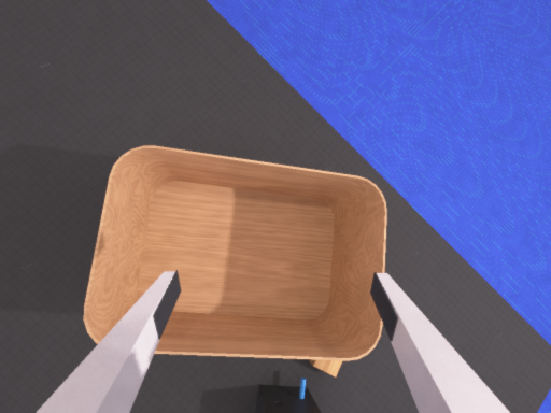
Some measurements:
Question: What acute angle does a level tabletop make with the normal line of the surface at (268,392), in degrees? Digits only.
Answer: 0

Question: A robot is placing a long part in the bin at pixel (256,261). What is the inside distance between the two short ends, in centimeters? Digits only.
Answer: 24.7

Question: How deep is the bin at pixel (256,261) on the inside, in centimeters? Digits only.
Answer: 13.0

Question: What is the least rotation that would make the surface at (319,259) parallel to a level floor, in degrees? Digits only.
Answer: 0

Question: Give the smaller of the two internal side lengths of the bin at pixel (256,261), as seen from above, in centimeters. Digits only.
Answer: 16.4

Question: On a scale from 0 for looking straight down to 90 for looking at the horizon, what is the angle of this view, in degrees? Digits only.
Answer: 13

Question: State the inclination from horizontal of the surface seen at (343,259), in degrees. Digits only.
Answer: 90

